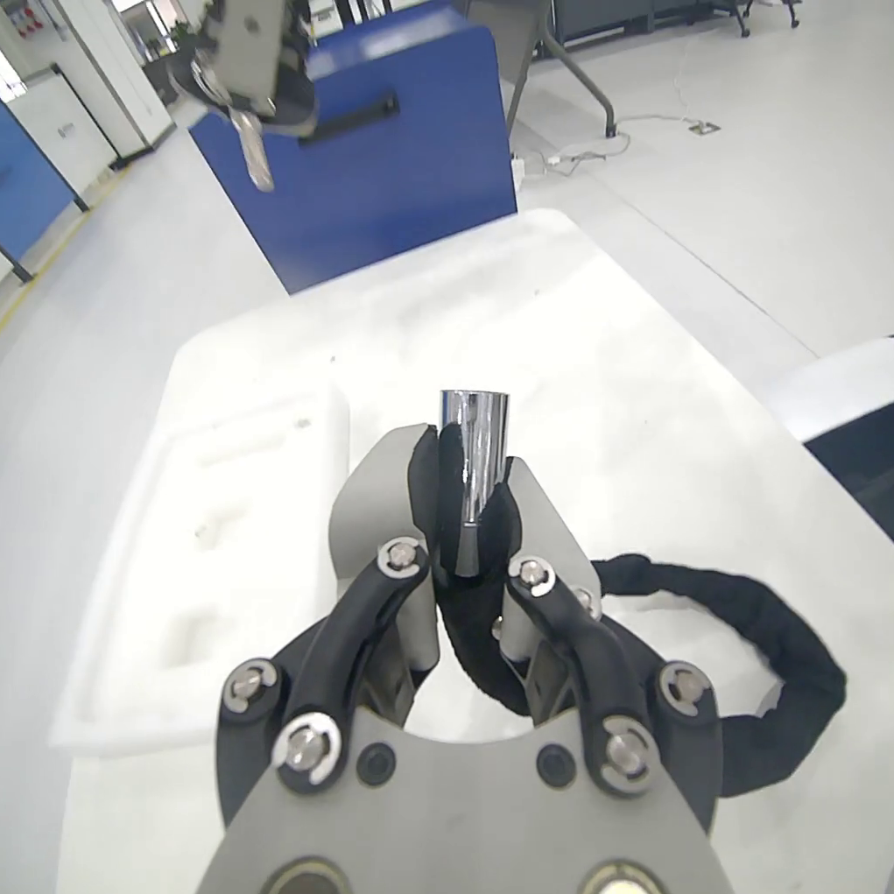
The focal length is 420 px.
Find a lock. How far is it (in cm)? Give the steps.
Pixel: (474, 417)
Endpoints: (474, 390), (474, 575)
Size in pixels = 575 - 390 = 185 px
Real size: about 5.2 cm
Depth = focal length * real size / size in pixels = 420 * 5.2 / 185 = 11.8 cm
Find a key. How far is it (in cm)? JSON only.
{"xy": [254, 160], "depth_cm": 16.5}
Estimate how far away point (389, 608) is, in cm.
8.1
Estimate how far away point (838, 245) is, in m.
1.31
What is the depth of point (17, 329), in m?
2.52
